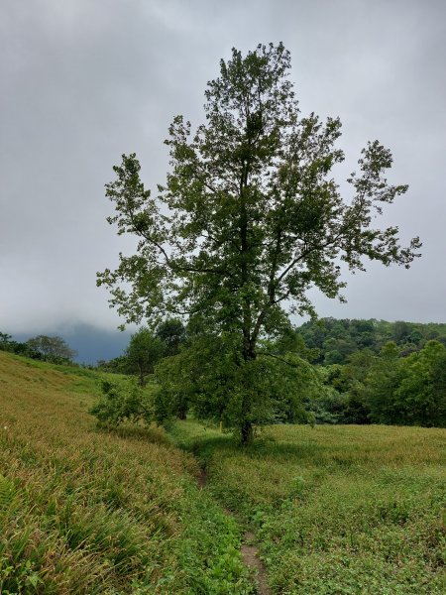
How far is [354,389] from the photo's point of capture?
2416 inches

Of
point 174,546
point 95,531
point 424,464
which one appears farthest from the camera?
point 424,464

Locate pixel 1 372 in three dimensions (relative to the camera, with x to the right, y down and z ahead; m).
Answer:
(-24.60, 8.31, 38.53)

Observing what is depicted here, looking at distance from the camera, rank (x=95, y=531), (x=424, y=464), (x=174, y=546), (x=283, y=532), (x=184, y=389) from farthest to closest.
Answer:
(x=184, y=389) → (x=424, y=464) → (x=283, y=532) → (x=174, y=546) → (x=95, y=531)

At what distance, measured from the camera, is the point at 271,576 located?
19.6ft

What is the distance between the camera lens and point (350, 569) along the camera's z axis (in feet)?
18.0

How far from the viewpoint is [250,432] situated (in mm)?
17297

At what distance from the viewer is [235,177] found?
1808 cm

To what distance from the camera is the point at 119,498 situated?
7484 mm

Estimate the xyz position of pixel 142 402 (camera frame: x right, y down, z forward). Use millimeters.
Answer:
(-4049, 5241, 17391)

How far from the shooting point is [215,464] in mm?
14227

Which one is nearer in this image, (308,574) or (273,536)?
(308,574)

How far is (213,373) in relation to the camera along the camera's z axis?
16.2 metres

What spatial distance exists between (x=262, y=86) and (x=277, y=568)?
18.4 m

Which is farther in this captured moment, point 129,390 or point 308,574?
point 129,390

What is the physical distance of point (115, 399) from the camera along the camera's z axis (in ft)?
57.7

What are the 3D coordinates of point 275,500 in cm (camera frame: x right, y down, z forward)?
(147, 571, 977)

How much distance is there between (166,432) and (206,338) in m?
11.6

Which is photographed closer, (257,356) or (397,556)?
(397,556)

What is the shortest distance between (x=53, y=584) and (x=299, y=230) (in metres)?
15.0

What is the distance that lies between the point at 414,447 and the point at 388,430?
12125mm

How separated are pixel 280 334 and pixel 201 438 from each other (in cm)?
908

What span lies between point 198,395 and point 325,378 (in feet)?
22.0
